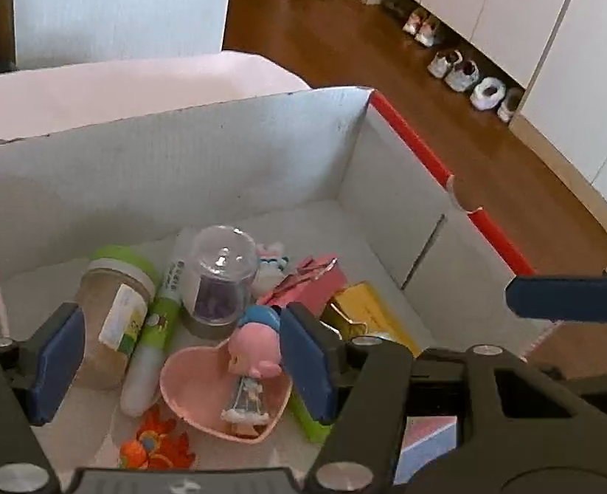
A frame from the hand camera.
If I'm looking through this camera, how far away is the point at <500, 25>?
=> 189.1 cm
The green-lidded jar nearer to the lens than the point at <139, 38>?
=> yes
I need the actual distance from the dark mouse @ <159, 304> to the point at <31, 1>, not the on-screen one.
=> I can't find the dark mouse in this picture.
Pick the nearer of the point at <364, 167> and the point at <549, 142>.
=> the point at <364, 167>
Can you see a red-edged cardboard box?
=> yes
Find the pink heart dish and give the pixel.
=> <226, 392>
